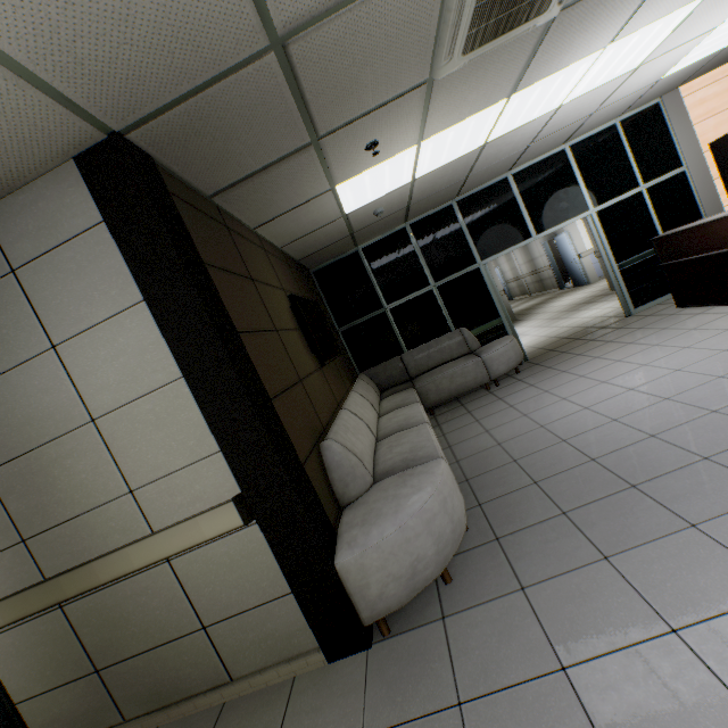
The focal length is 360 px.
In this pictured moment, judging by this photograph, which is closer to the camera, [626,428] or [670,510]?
[670,510]

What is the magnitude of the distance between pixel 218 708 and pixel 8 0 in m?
3.58

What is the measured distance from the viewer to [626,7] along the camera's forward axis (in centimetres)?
305

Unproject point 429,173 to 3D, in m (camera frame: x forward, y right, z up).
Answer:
(4.77, 0.86, 2.50)

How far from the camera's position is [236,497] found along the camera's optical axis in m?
2.14

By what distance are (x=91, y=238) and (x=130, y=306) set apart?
0.43 metres

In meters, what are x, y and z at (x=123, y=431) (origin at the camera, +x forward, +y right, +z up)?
(2.18, -1.44, -0.41)

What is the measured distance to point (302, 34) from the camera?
6.27 feet

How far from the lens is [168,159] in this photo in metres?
2.36

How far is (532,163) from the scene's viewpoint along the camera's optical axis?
651 cm

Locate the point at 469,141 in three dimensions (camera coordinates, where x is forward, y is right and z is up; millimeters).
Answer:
(4336, 1253, 2649)

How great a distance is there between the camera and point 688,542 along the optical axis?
1948mm

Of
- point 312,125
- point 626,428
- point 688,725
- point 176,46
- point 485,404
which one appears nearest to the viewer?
point 688,725

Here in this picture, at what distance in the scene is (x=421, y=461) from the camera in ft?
9.76

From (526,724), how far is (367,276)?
20.7ft

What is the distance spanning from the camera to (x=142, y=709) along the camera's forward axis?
2.38m

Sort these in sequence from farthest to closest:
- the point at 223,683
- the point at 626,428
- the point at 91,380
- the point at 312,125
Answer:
1. the point at 626,428
2. the point at 312,125
3. the point at 223,683
4. the point at 91,380

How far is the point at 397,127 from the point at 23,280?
304cm

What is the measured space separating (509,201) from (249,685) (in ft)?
24.3

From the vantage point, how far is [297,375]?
327 centimetres

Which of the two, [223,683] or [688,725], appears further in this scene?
[223,683]

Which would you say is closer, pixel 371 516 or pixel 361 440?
pixel 371 516

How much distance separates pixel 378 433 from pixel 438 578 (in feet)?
6.25
